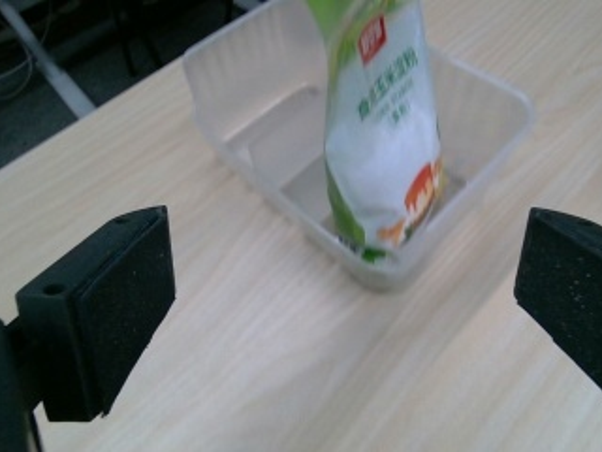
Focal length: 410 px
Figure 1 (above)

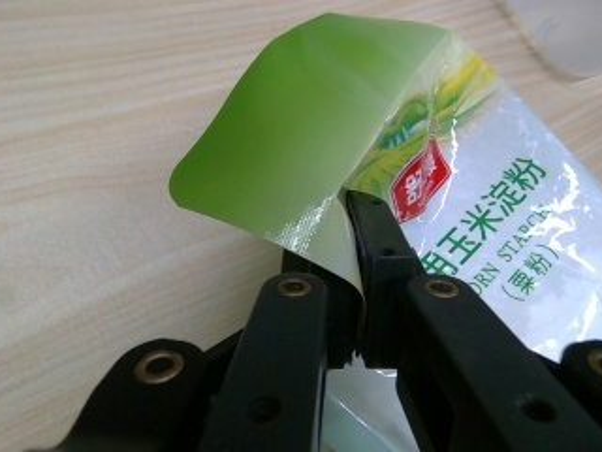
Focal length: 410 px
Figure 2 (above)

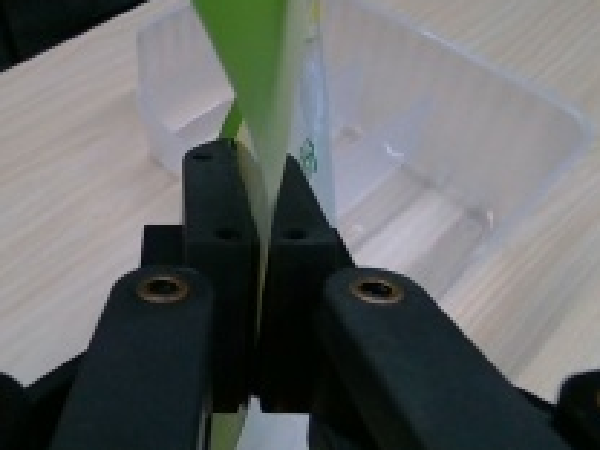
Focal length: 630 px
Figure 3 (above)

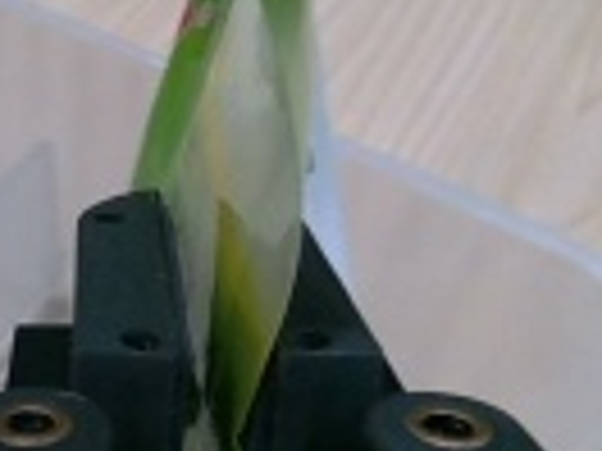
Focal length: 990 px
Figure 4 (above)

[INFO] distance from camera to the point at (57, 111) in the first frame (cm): 150.2
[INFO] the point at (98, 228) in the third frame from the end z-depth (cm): 13.8
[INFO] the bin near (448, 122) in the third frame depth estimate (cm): 40.8
